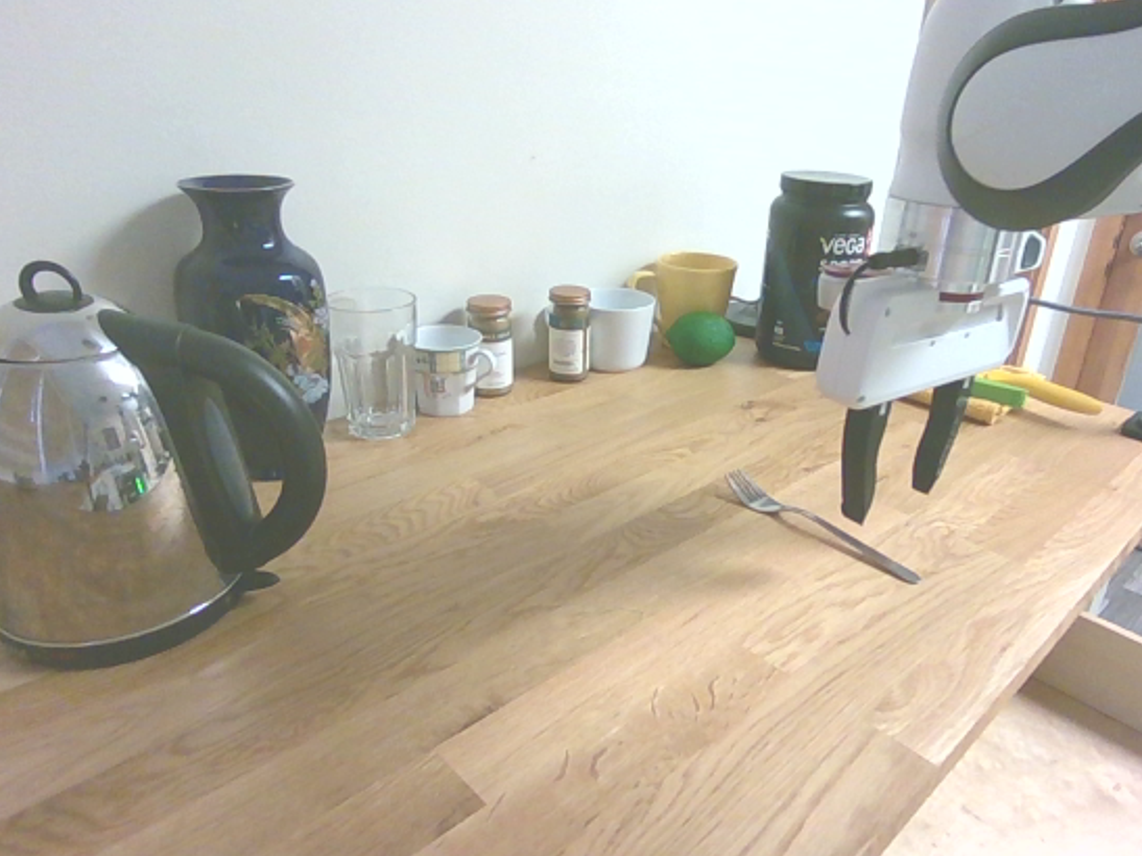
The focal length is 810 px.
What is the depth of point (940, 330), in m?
0.552
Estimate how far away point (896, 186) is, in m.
0.534
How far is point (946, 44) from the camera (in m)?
0.485
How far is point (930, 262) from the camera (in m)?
0.520
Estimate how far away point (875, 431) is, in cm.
55.8
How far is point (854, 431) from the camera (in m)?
0.571
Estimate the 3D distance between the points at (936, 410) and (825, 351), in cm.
15.3
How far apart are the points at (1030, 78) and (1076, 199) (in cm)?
6.0
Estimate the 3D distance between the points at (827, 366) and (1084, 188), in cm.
18.3
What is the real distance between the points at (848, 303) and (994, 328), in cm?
16.4
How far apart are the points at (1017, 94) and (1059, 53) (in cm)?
2.3
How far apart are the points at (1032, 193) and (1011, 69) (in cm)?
5.7
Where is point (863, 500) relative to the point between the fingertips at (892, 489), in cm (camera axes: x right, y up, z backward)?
-3.3, -0.5, 3.6
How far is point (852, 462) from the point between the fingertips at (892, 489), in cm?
6.3
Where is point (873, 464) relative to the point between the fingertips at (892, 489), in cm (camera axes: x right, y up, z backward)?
-3.0, 2.1, 5.2
